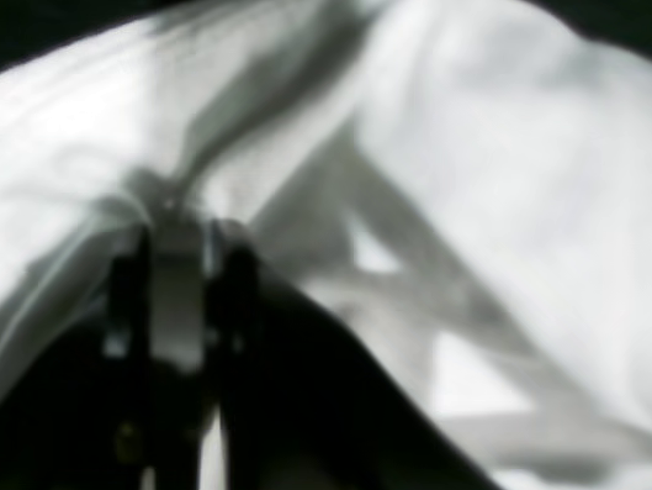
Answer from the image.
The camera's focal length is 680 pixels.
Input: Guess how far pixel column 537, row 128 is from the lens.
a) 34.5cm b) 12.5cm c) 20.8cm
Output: b
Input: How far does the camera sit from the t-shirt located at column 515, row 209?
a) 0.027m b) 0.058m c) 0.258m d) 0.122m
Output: d
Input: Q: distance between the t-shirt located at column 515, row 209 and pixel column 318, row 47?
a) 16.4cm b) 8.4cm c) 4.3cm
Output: c
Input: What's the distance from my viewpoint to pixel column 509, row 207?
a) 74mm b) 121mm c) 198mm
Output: b
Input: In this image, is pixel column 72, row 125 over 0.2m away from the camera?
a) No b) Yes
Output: a
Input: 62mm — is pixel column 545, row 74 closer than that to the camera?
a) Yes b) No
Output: b
